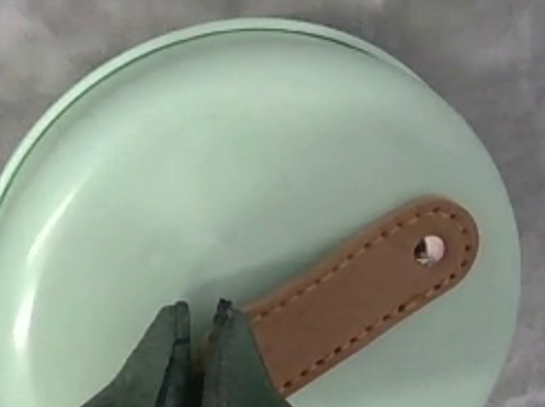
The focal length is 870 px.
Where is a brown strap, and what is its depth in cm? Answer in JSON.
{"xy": [417, 253], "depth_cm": 15.8}
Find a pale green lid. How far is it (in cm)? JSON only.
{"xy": [233, 147], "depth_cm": 15.2}
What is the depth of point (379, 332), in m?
0.157
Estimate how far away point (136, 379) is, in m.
0.107
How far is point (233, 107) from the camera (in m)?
0.151
